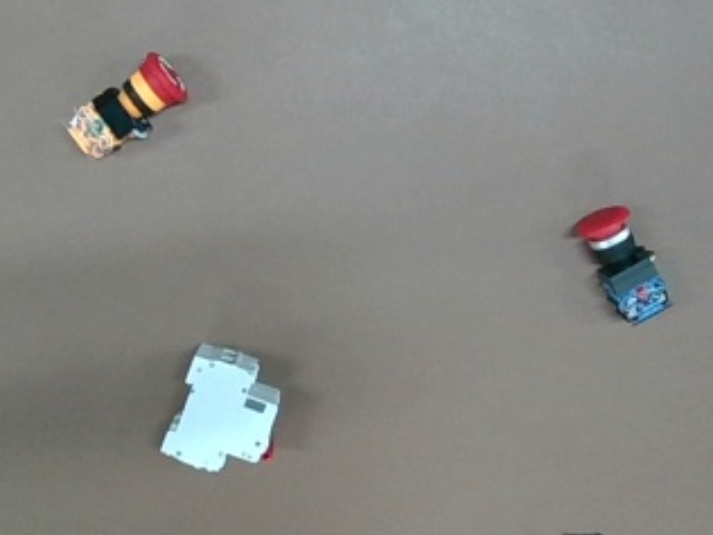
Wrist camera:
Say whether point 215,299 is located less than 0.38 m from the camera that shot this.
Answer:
No
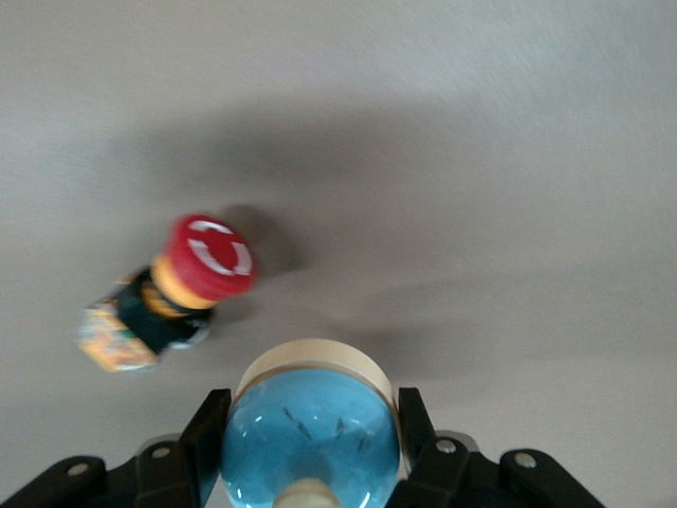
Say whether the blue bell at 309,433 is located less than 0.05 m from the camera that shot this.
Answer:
No
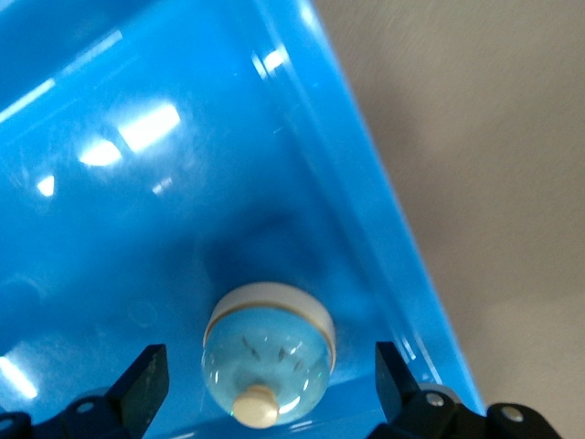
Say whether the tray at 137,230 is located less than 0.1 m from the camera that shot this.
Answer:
No
